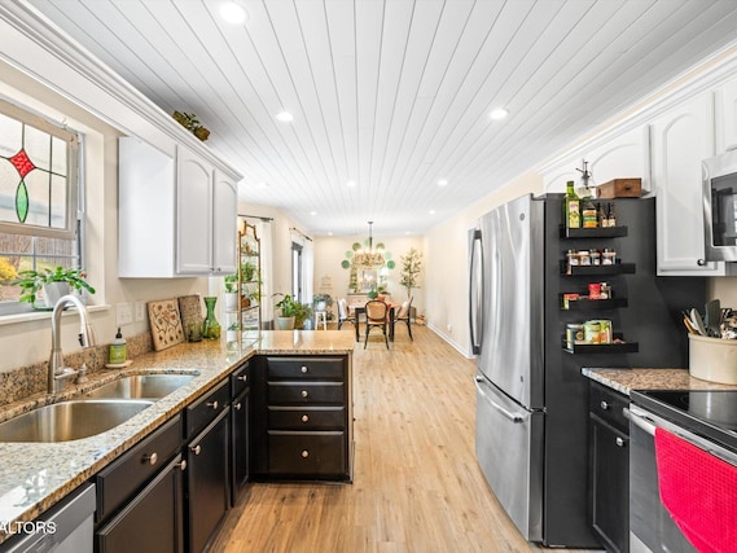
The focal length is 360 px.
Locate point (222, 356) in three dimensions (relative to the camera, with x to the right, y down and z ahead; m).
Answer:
(-0.88, 0.48, 2.11)

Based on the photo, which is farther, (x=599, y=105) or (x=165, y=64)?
(x=599, y=105)

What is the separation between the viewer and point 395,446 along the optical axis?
2903mm

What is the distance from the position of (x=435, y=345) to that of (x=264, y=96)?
18.8ft

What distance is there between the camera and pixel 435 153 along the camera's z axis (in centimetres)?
339

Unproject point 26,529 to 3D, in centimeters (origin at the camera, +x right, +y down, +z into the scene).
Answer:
(-72, 53, 72)

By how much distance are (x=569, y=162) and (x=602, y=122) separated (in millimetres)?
480

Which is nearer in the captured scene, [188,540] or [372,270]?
[188,540]

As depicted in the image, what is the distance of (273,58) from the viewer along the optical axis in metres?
1.81

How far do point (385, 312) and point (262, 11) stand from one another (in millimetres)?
5444

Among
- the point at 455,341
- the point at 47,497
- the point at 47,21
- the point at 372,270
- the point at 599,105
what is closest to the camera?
the point at 47,497

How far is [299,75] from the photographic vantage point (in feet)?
6.50

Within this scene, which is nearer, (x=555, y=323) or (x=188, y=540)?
(x=188, y=540)

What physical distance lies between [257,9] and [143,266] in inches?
55.8

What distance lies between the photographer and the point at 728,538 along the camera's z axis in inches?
43.2

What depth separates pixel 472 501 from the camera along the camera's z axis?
2.23 m

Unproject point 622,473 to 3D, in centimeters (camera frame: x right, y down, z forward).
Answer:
(113, 88, 164)

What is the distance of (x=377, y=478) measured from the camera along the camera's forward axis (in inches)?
96.0

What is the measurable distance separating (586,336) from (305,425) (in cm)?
170

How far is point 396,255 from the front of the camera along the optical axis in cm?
1036

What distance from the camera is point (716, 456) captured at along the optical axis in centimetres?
119

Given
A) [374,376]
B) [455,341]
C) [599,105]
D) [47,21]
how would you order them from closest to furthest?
[47,21] → [599,105] → [374,376] → [455,341]

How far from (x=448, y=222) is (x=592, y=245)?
5656mm
